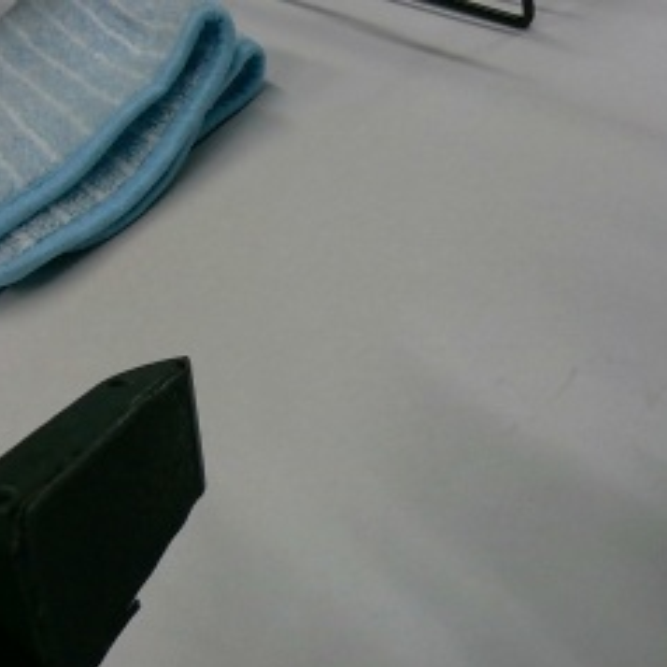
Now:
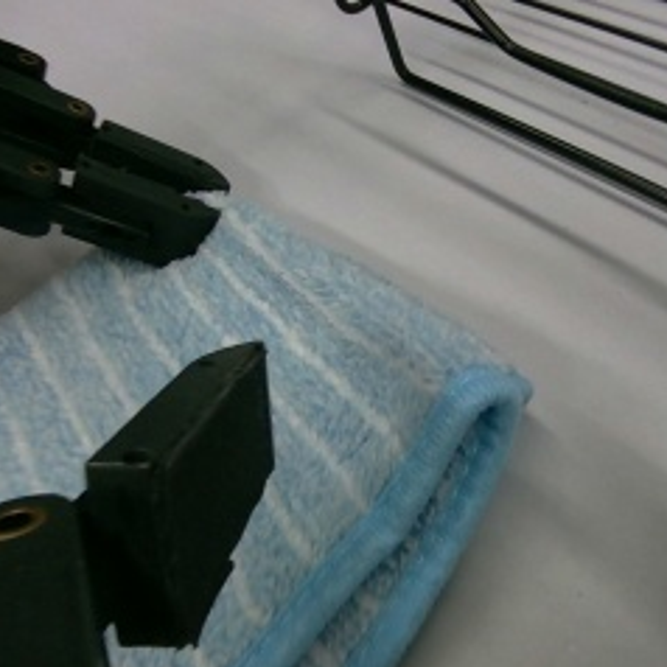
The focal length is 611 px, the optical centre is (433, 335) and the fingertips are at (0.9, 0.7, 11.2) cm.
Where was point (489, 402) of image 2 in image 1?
[208, 15]
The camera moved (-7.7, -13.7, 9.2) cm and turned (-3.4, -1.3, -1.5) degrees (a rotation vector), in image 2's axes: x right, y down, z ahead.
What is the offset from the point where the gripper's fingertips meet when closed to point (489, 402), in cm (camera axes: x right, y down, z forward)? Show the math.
In image 1: (208, 15)
Lens distortion: small
With the camera's turn undone = (208, 15) rotated by (3.4, 1.3, 1.5) degrees = (225, -36)
Parallax in y = -36 - 402 = -438 px
Pixels from centre = -36 - 335 = -371 px
Depth = (focal length * move down - pixels from centre * move ahead) / parallax = (611 * (-13.7) - (-371) * 9.2) / (-438) = (-8370.7 - (-3413.2)) / (-438) = -4957.5 / (-438) = 11.3 cm
Right of the camera = (x - centre x) * depth / focal length = (489 - 433) * 11.3 / 611 = 1.0 cm
Down from the camera = (y - centre y) * depth / focal length = (402 - 335) * 11.3 / 611 = 1.2 cm
From the fingertips = (right, down, depth) - fingertips = (1.0, 1.2, 11.3) - (0.9, 0.7, 11.2) = (0.1, 0.5, 0.1) cm
Is that point where the fingertips would close? yes
